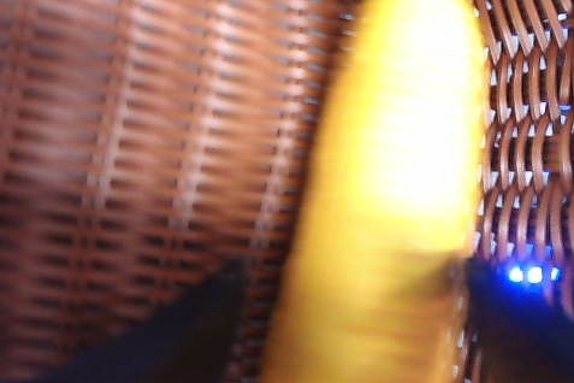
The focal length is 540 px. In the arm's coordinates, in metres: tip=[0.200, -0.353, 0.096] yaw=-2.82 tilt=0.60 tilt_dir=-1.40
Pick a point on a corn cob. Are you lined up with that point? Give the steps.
Corn cob: at (389, 236)
Spot straight below the gripper: (354, 274)
Offset right in the picture ≈ 0.009 m
Offset up in the picture ≈ 0.009 m
Picture right, in the arm's axes = (cos(yaw), sin(yaw)) = (cos(-2.82), sin(-2.82)) = (-0.949, -0.316)
Picture up, in the arm's axes = (-sin(yaw), cos(yaw)) = (0.316, -0.949)
Move = offset right · picture right + offset up · picture up = 0.009 · (-0.949, -0.316) + 0.009 · (0.316, -0.949) = (-0.006, -0.011) m
Target = tip + move = (0.200, -0.353) + (-0.006, -0.011) = (0.194, -0.364) m
Distance to move = √((-0.006)² + (-0.011)²) = 0.013 m
Lined up (within 0.02 m)? 0.013 < 0.02, so yes
